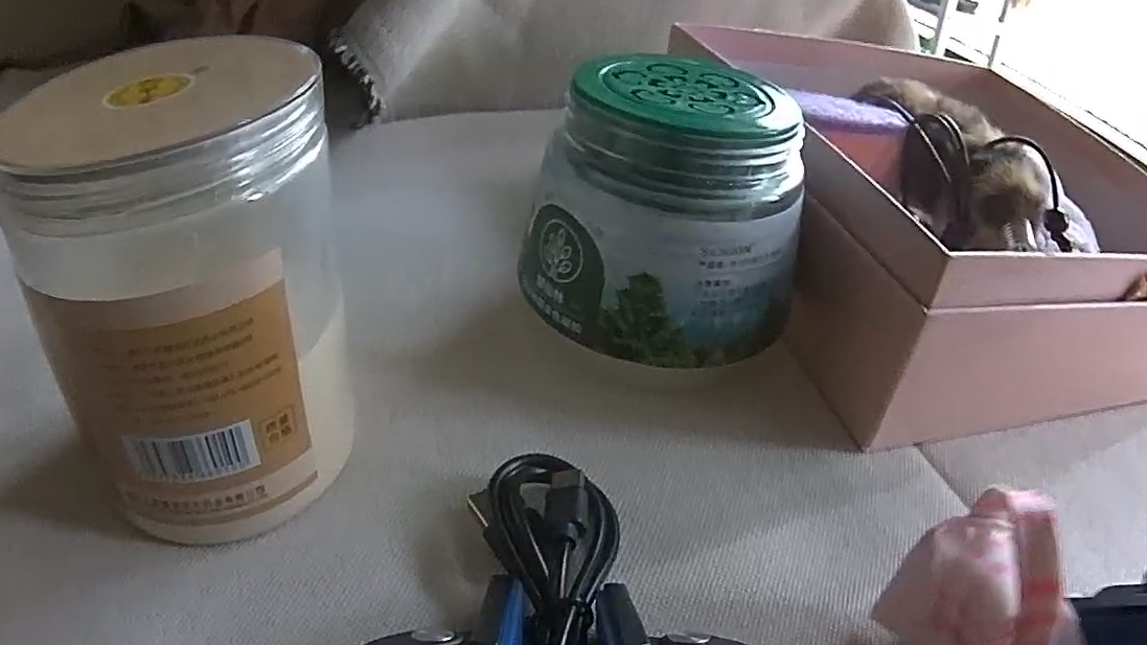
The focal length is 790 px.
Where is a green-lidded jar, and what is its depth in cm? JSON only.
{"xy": [663, 232], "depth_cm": 19.5}
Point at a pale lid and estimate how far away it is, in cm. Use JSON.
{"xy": [169, 95], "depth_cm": 13.1}
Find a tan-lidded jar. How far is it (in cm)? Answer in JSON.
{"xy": [158, 180], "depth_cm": 11.8}
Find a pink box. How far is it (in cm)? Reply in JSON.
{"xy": [918, 341], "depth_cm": 19.4}
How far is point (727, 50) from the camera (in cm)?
32.1
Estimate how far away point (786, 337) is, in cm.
25.2
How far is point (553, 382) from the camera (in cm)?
23.2
